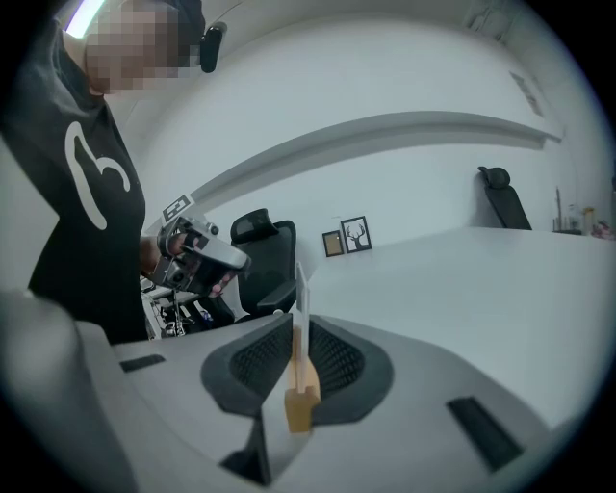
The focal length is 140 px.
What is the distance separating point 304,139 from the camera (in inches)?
28.05

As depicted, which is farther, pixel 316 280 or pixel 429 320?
pixel 316 280

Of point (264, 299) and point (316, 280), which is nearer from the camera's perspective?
point (264, 299)

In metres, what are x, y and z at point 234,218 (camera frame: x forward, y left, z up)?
(1.021, 0.522, 0.203)

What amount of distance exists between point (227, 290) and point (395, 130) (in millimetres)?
1677

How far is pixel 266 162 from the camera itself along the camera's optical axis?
0.861 metres

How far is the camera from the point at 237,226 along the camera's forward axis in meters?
0.854

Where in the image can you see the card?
(301, 290)

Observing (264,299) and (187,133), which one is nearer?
(264,299)

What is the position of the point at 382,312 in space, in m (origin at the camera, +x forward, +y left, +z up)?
(0.243, -0.149, -0.128)

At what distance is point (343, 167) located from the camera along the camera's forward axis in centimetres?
78.6

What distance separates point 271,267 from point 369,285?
0.584 meters

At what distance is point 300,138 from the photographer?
701 millimetres

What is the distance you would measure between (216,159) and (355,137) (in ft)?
3.072

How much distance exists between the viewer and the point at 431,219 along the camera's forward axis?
0.692 m

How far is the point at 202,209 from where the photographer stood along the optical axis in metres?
1.095

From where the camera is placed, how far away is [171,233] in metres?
0.183

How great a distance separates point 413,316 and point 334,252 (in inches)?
25.72
